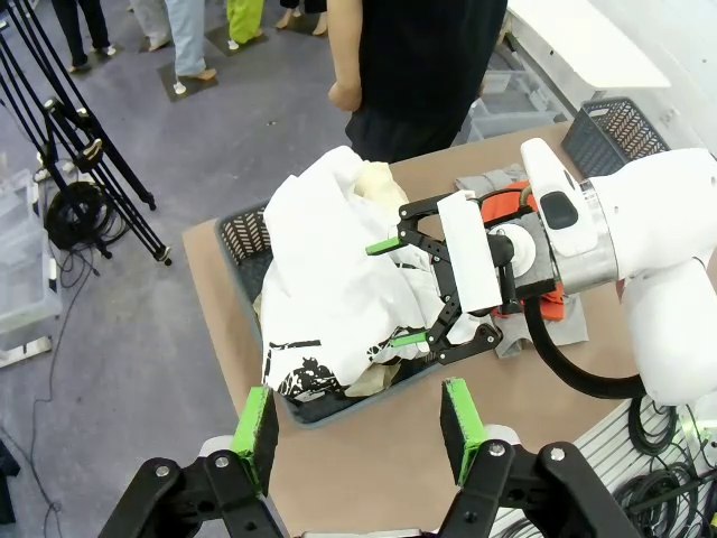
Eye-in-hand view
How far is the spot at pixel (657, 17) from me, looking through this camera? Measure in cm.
around 129.7 centimetres
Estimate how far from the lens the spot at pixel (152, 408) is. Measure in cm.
around 130.5 centimetres
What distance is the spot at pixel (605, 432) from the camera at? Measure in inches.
around 28.0 inches
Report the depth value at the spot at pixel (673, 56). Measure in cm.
around 132.5 centimetres
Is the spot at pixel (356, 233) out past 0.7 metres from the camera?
no
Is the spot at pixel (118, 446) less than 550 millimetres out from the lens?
no
